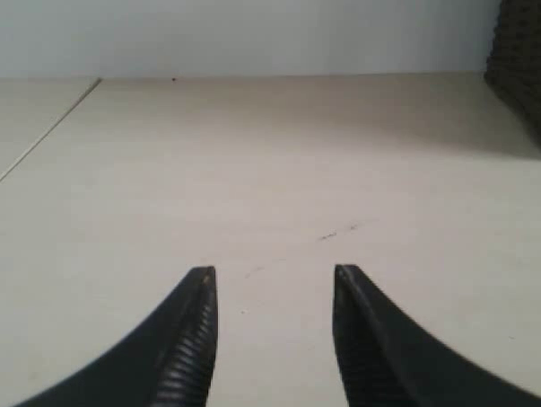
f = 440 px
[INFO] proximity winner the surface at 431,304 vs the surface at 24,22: surface at 431,304
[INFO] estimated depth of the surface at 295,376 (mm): 288
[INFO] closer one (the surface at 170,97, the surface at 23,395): surface at 23,395
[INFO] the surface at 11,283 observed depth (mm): 367
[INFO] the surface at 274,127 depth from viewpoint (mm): 545
